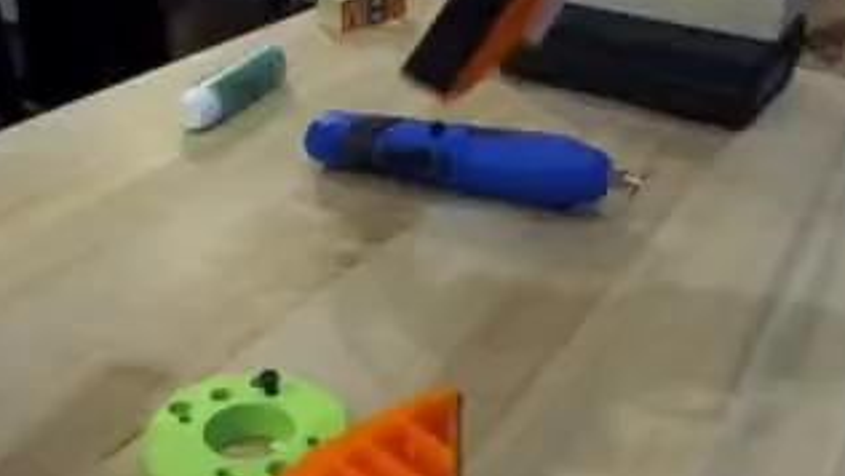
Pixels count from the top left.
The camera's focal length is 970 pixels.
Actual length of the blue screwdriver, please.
0.233 metres
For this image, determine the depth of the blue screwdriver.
0.618 metres
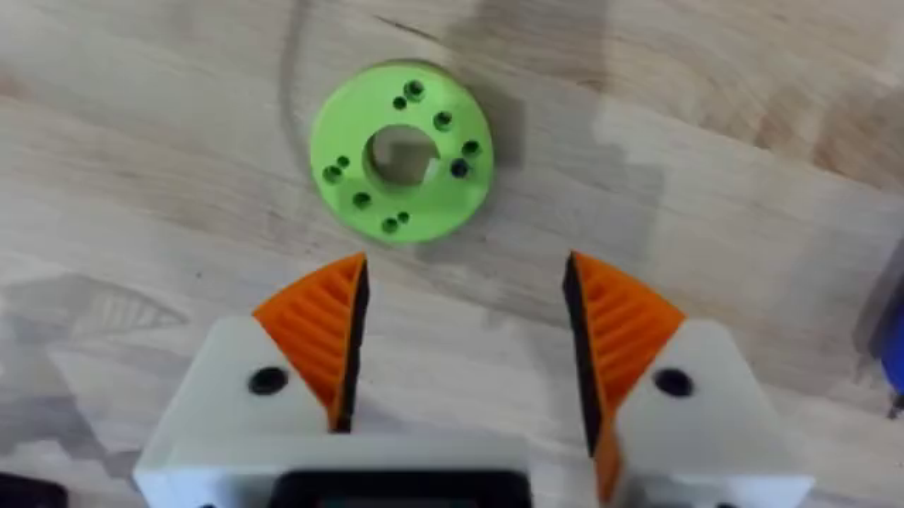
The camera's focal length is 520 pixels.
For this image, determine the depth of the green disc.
0.236 metres
